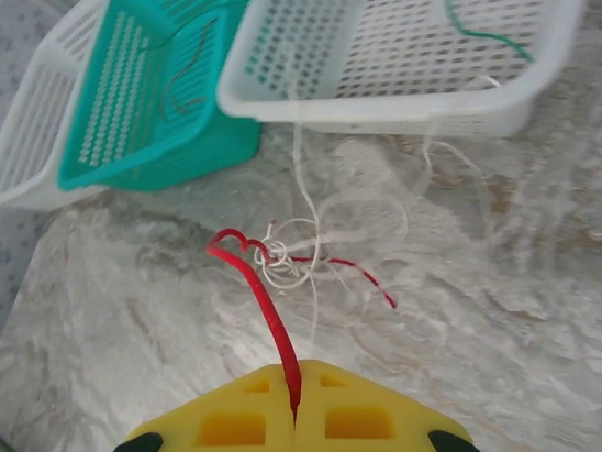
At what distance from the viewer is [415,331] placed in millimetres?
312

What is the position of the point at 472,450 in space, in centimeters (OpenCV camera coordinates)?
(2.4, 3.1, 6.0)

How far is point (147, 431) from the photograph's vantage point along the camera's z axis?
64 millimetres

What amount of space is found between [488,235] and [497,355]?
81mm

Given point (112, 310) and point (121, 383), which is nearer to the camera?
point (121, 383)

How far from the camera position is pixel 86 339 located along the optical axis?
0.54 m

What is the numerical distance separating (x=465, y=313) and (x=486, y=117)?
0.432ft

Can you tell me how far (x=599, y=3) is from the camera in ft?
1.04

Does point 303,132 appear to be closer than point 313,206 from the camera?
No

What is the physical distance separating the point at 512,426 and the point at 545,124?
0.671 feet

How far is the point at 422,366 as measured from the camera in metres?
0.30

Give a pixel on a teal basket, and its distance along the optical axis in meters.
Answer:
(155, 100), 0.619 meters

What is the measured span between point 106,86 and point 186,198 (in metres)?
0.20

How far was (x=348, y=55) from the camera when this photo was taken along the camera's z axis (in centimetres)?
43.5

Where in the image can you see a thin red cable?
[265, 309]

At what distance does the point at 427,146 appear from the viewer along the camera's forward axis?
0.36 m

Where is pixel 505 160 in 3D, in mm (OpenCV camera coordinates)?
(150, -48, 317)

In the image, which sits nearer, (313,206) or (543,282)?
(543,282)

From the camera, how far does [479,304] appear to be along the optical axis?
0.965ft
